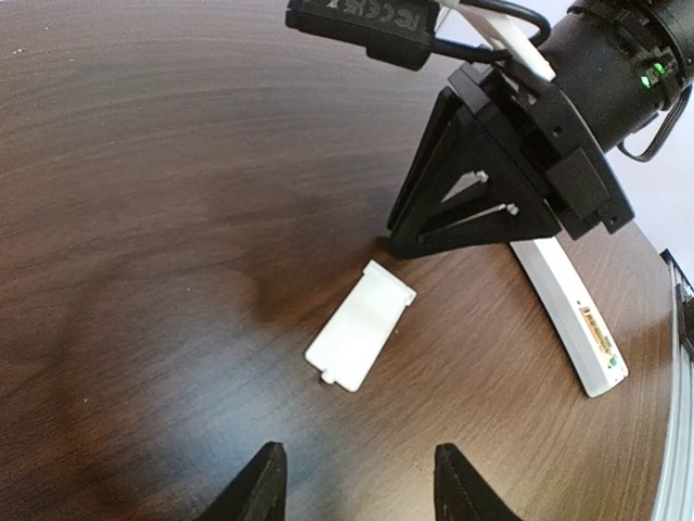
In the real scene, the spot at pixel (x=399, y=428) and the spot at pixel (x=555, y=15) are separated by 795mm, point to point.
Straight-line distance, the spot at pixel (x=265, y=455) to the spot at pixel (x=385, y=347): 79mm.
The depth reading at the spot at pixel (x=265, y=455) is 82mm.
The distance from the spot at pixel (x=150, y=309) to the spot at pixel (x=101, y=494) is 66mm.
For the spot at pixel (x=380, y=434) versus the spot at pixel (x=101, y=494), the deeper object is the spot at pixel (x=380, y=434).
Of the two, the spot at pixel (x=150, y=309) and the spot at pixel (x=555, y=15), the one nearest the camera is the spot at pixel (x=150, y=309).
